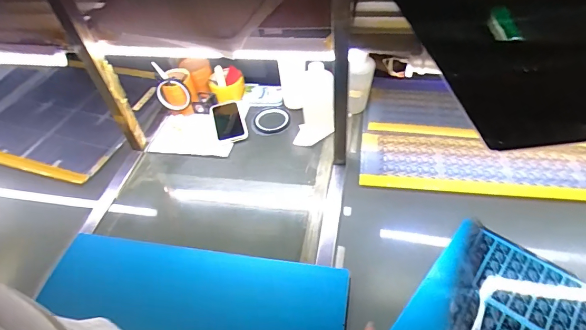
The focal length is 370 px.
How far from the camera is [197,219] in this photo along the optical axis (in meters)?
1.12

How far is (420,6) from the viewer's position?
973mm

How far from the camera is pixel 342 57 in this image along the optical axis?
0.69 meters

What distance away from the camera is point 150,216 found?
1.13m

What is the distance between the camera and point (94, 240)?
73.7 cm

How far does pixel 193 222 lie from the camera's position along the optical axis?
1.12 metres

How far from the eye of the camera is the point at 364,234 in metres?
1.02

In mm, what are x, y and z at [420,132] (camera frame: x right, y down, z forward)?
(308, -80, 906)

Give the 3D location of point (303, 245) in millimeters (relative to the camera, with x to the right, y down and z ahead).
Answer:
(21, 154, 717)

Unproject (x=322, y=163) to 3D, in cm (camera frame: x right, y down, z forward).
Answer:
(6.9, -0.3, 86.1)

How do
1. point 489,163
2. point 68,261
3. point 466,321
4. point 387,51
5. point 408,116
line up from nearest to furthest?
point 466,321 < point 387,51 < point 68,261 < point 489,163 < point 408,116

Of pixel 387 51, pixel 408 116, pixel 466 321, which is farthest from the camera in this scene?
pixel 408 116

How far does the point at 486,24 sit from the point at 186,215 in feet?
3.04

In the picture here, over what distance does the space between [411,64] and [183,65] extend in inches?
23.36

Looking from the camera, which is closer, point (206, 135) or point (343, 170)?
point (343, 170)

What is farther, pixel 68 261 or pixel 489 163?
pixel 489 163

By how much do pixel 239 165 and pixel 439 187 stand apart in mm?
442

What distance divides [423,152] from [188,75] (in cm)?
60.1

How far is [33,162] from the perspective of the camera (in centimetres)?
91.5

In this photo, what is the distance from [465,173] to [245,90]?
59.2 cm

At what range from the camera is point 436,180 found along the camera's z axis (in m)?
0.80

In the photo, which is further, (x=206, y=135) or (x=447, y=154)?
(x=206, y=135)

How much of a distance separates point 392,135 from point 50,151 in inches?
33.36
